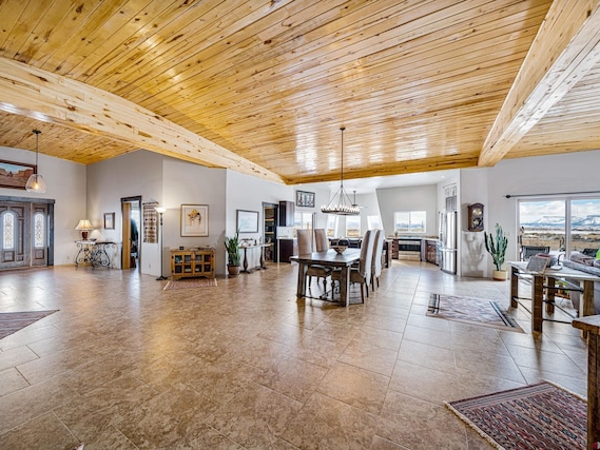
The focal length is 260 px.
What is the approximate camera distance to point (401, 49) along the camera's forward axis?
2653mm

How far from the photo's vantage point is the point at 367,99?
3.64 metres

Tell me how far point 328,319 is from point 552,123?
481cm

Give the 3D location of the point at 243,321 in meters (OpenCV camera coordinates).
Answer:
(-0.74, 1.25, 3.29)

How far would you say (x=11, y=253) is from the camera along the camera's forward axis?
6.78 m

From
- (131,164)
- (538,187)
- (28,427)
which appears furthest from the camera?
(131,164)

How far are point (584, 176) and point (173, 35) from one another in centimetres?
770

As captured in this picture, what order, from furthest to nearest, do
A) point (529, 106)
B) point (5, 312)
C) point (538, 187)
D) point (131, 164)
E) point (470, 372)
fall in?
point (131, 164) → point (538, 187) → point (5, 312) → point (529, 106) → point (470, 372)

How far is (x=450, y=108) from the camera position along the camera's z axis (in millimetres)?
3813

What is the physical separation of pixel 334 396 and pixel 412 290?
3.64 metres

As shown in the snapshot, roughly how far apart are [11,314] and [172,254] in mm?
2620

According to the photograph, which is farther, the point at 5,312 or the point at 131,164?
the point at 131,164

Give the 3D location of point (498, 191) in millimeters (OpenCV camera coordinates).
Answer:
(4573, -780, 6084)

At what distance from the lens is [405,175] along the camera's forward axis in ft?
23.4

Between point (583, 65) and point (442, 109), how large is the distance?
174cm

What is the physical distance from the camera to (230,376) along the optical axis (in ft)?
6.90

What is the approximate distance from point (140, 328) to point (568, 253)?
8.06 metres

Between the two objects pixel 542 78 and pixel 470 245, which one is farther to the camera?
pixel 470 245

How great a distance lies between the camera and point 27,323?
3.15 m

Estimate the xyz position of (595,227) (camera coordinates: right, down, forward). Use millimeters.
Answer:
(6009, 45, 5418)

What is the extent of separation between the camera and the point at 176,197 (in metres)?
6.24

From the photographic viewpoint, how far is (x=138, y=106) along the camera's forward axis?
3954 mm

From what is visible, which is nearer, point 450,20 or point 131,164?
point 450,20
